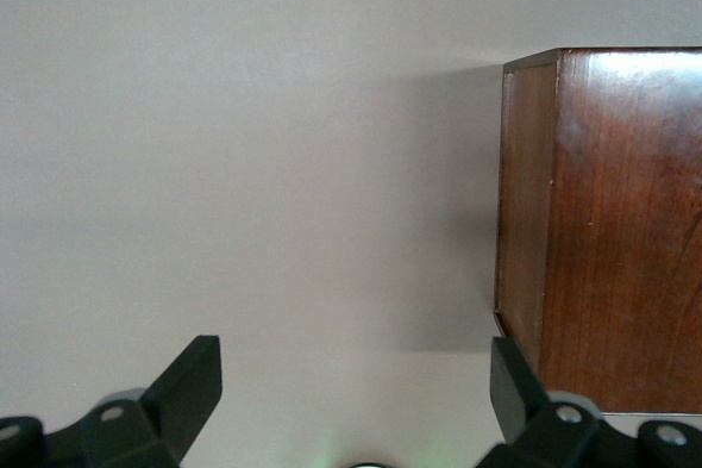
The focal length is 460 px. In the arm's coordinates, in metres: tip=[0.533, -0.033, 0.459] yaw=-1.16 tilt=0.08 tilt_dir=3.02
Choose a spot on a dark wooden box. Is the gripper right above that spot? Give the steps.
Dark wooden box: at (627, 295)
Spot straight below the gripper: (390, 180)
Gap right in the image ≈ 0.221 m
Gap up in the image ≈ -0.082 m
Image right, in the arm's axes = (cos(yaw), sin(yaw)) = (cos(-1.16), sin(-1.16)) = (0.399, -0.917)
Image up, in the arm's axes = (-sin(yaw), cos(yaw)) = (0.917, 0.399)
Move = gap right * image right + gap up * image up = 0.221 * (0.399, -0.917) + (-0.082) * (0.917, 0.399) = (0.013, -0.235) m
Goal = tip + move = (0.533, -0.033) + (0.013, -0.235) = (0.546, -0.268) m
Length of the move = sqrt(0.013^2 + (-0.235)^2) = 0.235 m
Lined up (within 0.02 m)? 0.235 >= 0.02, so no
